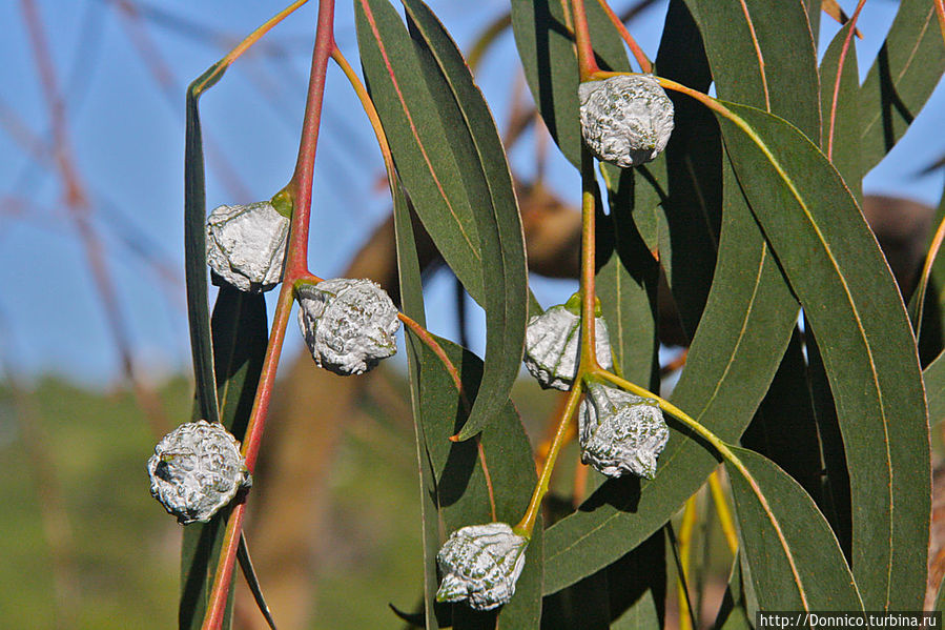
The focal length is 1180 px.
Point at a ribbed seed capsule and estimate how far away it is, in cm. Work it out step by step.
Location: (197, 470)
Opposite edges: (166, 509), (228, 431)
Apparent span = sqrt((228 - 166)**2 + (509 - 431)**2) = 100 px
True span ~ 2.0 cm
Depth = focal length * true span / apparent span = 1180 * 2.0 / 100 = 23.6 cm
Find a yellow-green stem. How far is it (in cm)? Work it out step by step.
Location: (588, 339)
Opposite edges: (528, 534), (588, 153)
Apparent span = sqrt((588 - 528)**2 + (534 - 153)**2) = 386 px
True span ~ 8.1 cm
Depth = focal length * true span / apparent span = 1180 * 8.1 / 386 = 24.8 cm
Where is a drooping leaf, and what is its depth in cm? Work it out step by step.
Location: (850, 344)
Opposite edges: (775, 117), (918, 605)
Apparent span = sqrt((918 - 775)**2 + (605 - 117)**2) = 509 px
True span ~ 10.8 cm
Depth = focal length * true span / apparent span = 1180 * 10.8 / 509 = 25.0 cm
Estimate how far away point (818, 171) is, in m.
0.250
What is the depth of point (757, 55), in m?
0.264
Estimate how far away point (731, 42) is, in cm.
26.5
